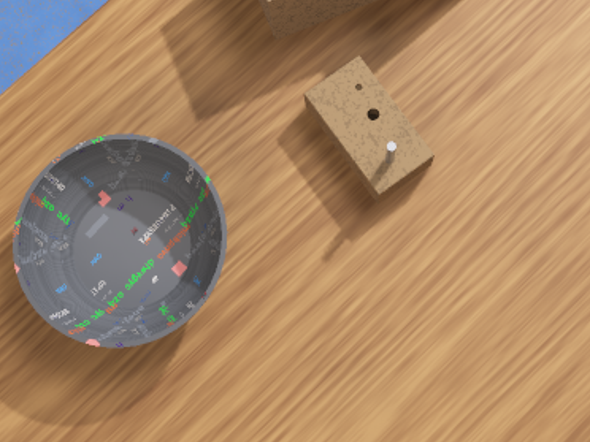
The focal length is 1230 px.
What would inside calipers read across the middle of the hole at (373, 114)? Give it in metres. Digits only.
0.007
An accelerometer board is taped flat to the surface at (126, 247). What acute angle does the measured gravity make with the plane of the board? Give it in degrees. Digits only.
90
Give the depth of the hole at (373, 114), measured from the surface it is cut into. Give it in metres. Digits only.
0.013
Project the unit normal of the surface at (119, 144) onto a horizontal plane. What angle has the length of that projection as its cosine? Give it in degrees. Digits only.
18
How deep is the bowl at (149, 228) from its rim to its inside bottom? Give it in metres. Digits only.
0.040
